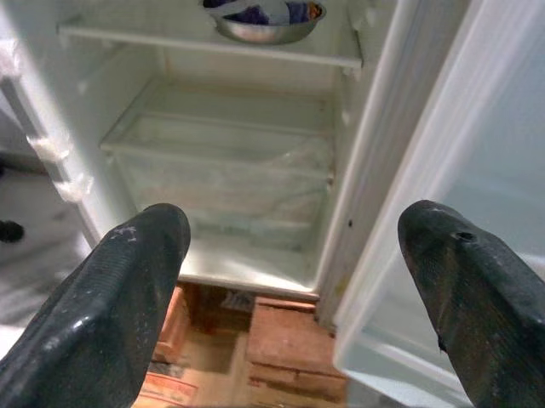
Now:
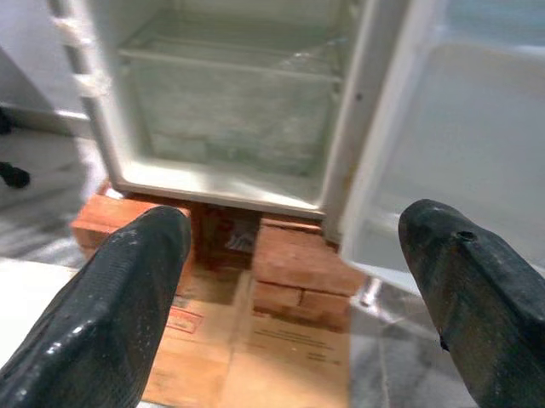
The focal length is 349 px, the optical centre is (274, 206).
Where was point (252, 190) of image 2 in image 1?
[245, 272]
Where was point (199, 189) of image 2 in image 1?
[191, 272]
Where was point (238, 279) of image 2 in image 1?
[236, 343]
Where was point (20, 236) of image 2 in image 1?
[15, 299]
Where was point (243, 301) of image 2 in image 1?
[239, 369]
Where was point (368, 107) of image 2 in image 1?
[359, 234]
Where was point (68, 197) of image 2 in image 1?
[64, 252]
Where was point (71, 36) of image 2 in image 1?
[48, 154]
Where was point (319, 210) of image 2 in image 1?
[314, 292]
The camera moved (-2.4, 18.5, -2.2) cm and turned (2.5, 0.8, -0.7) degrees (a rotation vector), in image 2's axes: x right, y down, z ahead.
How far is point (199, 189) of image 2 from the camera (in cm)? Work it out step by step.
Same point in image 1: (191, 272)
Lens distortion: small
With the camera's turn undone = (191, 272) rotated by (-2.5, -0.8, 0.7) degrees = (184, 287)
Shift in y = 287 − 189 = 98 px
Pixels from centre = 287 − 206 = 81 px
Depth = (focal length × move down − pixels from centre × move ahead) ÷ shift = (349 × 18.5 − 81 × (-2.2)) ÷ 98 = (6456.5 − (-178.2)) ÷ 98 = 6634.7 ÷ 98 = 67.7 cm
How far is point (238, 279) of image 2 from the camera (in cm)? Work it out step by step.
Same point in image 1: (236, 343)
Lens distortion: small
With the camera's turn undone = (236, 343) rotated by (-2.5, -0.8, 0.7) degrees = (229, 361)
Shift in y = 361 − 279 = 82 px
Pixels from centre = 361 − 206 = 155 px
Depth = (focal length × move down − pixels from centre × move ahead) ÷ shift = (349 × 18.5 − 155 × (-2.2)) ÷ 82 = (6456.5 − (-341)) ÷ 82 = 6797.5 ÷ 82 = 82.9 cm
